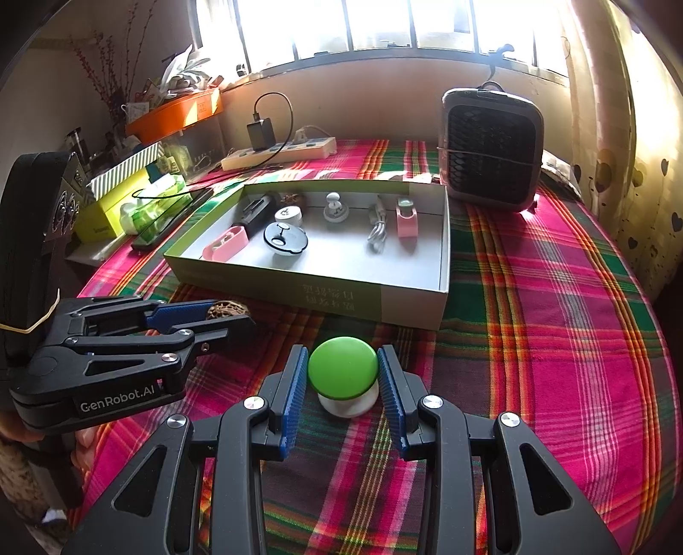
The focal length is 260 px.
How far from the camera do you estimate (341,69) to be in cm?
44.0

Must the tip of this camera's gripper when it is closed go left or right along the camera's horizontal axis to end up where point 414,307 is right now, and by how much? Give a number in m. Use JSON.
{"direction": "right", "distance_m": 0.042}

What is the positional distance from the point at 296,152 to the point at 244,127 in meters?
0.297

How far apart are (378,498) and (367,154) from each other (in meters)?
0.483

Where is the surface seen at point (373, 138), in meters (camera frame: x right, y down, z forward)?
(0.078, -0.341, 0.534)

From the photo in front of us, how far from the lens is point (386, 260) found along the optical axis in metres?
0.211

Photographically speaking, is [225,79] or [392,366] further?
[225,79]

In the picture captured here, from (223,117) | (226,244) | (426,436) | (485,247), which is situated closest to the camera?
(426,436)

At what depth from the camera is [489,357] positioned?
138 mm

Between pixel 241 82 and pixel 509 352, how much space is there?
2.588 ft

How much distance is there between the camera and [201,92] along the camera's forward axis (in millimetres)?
440

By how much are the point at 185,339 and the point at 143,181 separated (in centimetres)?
54.5

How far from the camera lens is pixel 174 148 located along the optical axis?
0.487 metres

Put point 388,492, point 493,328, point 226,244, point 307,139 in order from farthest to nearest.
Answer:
point 307,139
point 226,244
point 493,328
point 388,492

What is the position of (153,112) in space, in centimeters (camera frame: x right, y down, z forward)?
(-43.2, -40.3, 39.2)

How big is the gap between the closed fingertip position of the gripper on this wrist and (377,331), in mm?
43

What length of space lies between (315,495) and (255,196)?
0.314m

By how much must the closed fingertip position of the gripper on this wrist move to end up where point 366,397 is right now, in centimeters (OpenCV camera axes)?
(1.3, 2.2, 0.1)

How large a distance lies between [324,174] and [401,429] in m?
0.364

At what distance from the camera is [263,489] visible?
102 mm

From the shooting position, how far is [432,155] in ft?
1.334

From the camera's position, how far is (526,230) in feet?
0.726

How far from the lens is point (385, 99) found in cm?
46.5

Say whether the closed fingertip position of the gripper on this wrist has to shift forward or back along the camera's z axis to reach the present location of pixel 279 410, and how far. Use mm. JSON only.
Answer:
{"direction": "back", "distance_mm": 54}

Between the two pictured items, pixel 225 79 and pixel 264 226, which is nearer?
pixel 264 226

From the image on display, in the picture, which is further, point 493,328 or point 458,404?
point 493,328

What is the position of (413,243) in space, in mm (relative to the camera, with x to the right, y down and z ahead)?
(65, -38, 222)
